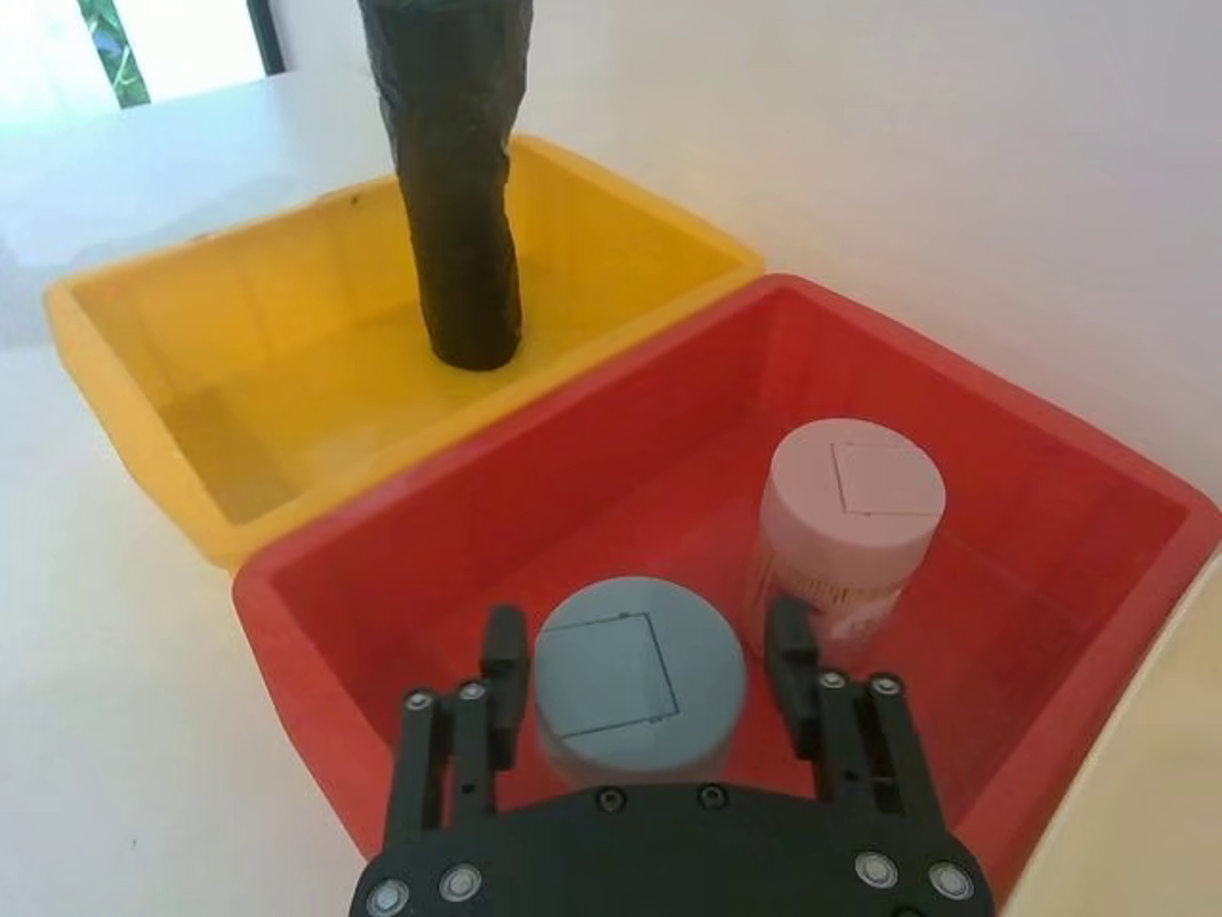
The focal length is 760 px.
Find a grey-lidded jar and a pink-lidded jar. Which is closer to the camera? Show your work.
Grey-lidded jar: pixel (634, 677), depth ≈ 17.0 cm
Pink-lidded jar: pixel (850, 518), depth ≈ 20.6 cm
Comparison: 17.0 < 20.6
Closer to the camera: grey-lidded jar
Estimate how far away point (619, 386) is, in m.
0.27
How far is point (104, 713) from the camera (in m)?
0.25
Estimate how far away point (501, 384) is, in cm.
36.3
